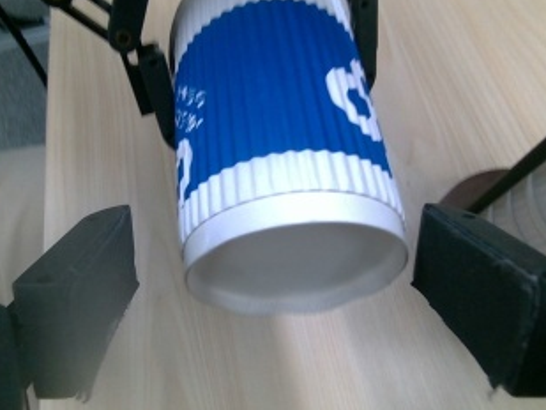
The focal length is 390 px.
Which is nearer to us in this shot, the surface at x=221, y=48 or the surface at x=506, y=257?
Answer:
The surface at x=506, y=257.
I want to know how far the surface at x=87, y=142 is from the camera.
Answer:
Approximately 25.6 centimetres.
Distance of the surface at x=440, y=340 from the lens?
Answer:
Approximately 21.1 centimetres.
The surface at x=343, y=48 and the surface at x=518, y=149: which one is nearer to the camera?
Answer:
The surface at x=343, y=48.
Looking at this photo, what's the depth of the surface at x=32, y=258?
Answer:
Approximately 30.3 centimetres.
